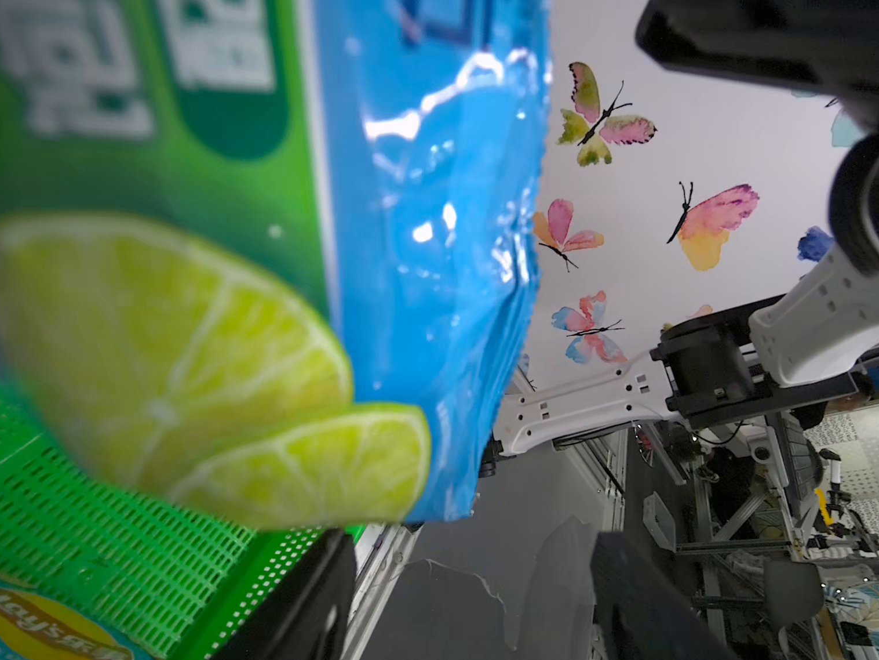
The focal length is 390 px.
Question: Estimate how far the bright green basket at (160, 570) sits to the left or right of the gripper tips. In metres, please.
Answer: 0.255 m left, roughly.

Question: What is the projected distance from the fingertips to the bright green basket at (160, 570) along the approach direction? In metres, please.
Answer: About 0.138 m along the axis.

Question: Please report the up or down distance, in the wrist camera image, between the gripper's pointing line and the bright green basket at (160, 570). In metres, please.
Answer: That's 0.221 m down, gripper frame.

